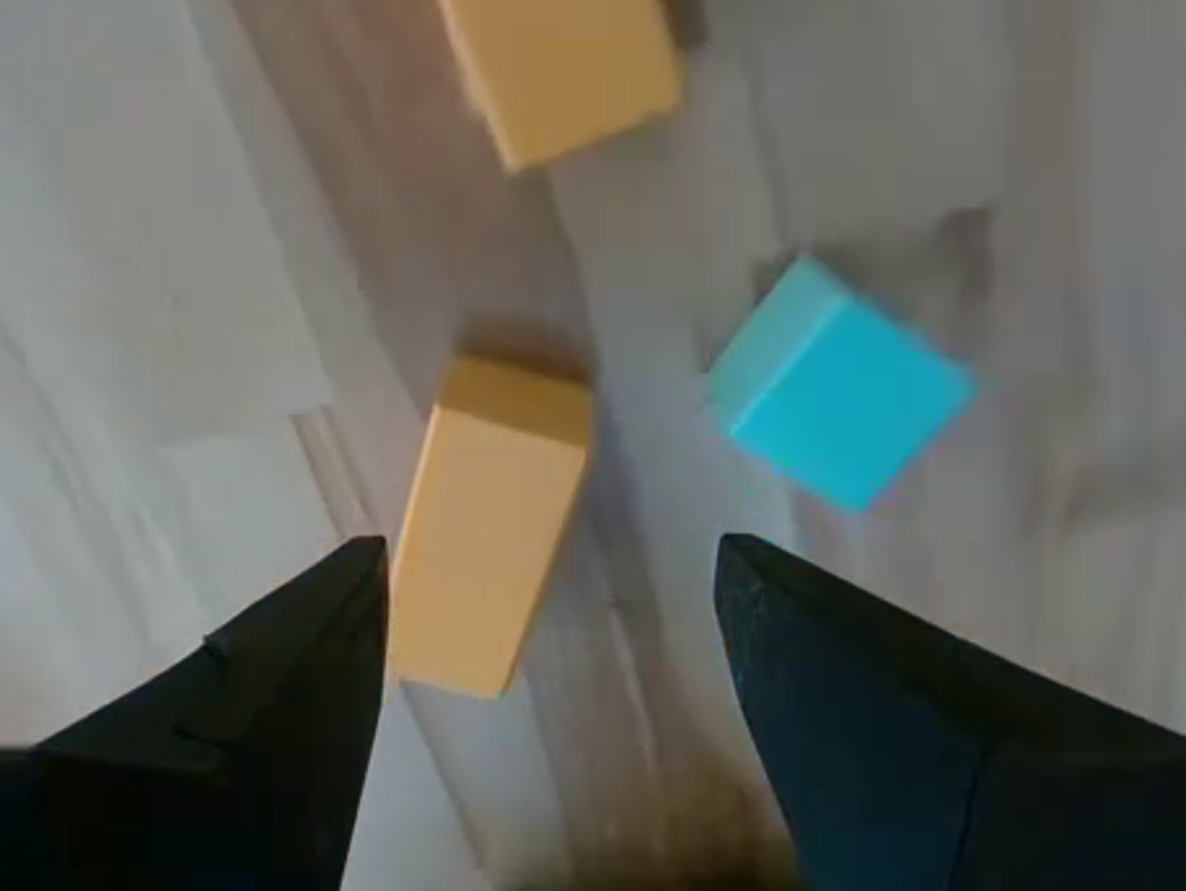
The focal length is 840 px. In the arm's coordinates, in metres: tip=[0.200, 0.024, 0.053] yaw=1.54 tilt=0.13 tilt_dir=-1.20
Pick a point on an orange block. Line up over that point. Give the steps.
Orange block: pixel (508, 439)
Going straight down, the gripper lands at: (574, 455)
Offset right in the picture ≈ -0.011 m
Offset up in the picture ≈ 0.002 m
Picture right, in the arm's axes = (cos(yaw), sin(yaw)) = (cos(1.54), sin(1.54)) = (0.031, 1.000)
Picture up, in the arm's axes = (-sin(yaw), cos(yaw)) = (-1.000, 0.031)
Move = offset right · picture right + offset up · picture up = -0.011 · (0.031, 1.000) + 0.002 · (-1.000, 0.031) = (-0.002, -0.011) m
New position = tip + move = (0.200, 0.024) + (-0.002, -0.011) = (0.198, 0.013) m
Distance to move = √((-0.002)² + (-0.011)²) = 0.011 m
Lined up to begin with (within 0.02 m)? 0.011 < 0.02, so yes
